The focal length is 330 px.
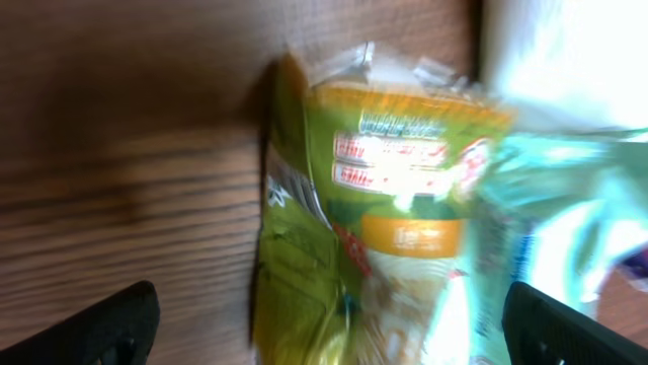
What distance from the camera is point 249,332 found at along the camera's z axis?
0.15 m

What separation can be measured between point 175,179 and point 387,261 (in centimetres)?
7.9

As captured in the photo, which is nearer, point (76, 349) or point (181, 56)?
point (76, 349)

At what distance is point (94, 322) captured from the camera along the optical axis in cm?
6.8

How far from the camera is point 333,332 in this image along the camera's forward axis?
103mm

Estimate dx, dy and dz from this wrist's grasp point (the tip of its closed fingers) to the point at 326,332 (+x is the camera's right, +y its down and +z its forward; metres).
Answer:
(0.001, 0.013, 0.008)

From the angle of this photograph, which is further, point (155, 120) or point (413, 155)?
point (155, 120)

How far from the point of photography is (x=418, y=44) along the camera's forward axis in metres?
0.12

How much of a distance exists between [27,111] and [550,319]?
0.496 feet

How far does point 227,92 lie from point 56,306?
104 millimetres

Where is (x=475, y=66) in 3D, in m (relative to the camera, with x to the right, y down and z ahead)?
(0.058, -0.046, 0.128)

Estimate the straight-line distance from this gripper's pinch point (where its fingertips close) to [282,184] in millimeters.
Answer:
38

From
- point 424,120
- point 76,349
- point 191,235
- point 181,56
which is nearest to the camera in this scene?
point 76,349

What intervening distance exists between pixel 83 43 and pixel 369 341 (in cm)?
12.3

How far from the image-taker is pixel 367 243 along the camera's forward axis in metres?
0.09

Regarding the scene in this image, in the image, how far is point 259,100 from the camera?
114 mm

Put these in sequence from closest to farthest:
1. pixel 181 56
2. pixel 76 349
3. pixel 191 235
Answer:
pixel 76 349 → pixel 181 56 → pixel 191 235

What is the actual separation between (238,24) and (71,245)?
0.10 meters

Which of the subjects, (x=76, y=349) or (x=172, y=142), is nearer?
(x=76, y=349)

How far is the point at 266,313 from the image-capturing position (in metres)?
0.12

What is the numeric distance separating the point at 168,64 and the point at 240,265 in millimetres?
79

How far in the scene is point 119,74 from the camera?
102mm

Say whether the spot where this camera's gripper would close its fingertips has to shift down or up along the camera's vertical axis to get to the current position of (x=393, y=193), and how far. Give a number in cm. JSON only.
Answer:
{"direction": "up", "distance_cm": 3.1}

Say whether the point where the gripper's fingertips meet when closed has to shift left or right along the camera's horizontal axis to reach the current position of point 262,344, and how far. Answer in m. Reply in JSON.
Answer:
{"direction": "left", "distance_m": 0.023}

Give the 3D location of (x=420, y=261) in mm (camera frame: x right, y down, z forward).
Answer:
(26, 21, 90)

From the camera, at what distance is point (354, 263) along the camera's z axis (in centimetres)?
9.5

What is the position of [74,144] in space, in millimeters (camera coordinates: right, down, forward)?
(-82, -13, 106)
